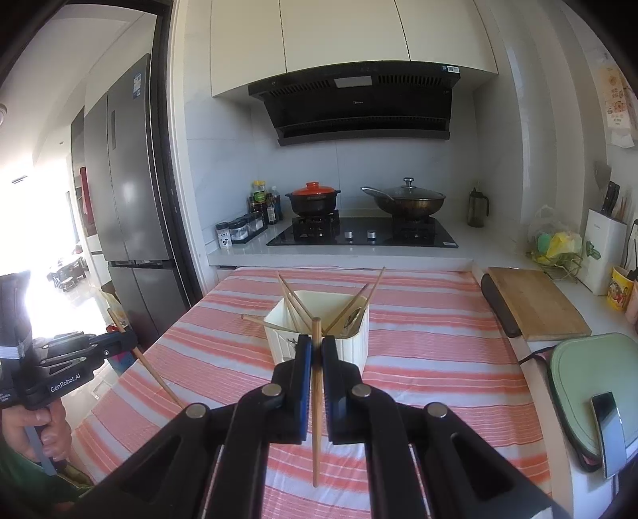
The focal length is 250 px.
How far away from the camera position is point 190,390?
0.407m

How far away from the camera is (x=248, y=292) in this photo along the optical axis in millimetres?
751

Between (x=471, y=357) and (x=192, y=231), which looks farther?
(x=192, y=231)

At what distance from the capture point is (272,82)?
2.552ft

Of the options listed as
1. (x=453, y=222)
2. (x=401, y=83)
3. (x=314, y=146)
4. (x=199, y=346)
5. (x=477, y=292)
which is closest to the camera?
(x=199, y=346)

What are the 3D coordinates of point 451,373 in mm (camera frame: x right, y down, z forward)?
(257, 182, 384)

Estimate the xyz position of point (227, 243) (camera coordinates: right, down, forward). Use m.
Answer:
(-0.377, -0.139, 1.012)

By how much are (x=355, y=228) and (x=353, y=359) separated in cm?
80.5

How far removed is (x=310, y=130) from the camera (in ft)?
3.582

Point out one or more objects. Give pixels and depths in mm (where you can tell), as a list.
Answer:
- cutting board (534, 299)
- green lid (590, 383)
- fridge (127, 207): 944 mm

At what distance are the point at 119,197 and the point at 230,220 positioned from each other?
66.7 centimetres

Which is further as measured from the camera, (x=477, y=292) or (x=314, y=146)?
(x=314, y=146)

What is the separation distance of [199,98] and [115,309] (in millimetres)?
1735

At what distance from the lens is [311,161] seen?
1248mm

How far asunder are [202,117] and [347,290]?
944 millimetres

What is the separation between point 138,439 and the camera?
28.0 cm

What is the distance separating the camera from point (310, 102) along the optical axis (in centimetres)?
93.8

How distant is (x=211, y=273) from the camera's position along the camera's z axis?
1.012 m
